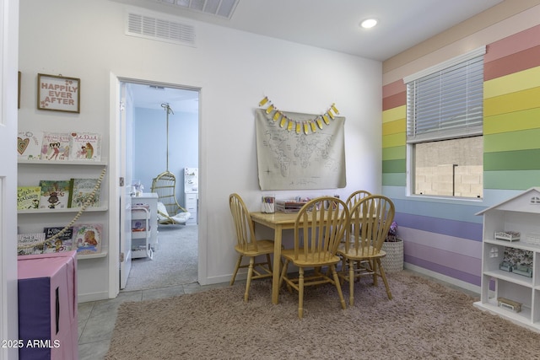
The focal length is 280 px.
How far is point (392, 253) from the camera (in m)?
3.05
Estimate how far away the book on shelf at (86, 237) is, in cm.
229.7
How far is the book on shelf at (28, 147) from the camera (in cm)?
213.8
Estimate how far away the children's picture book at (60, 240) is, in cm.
221.9
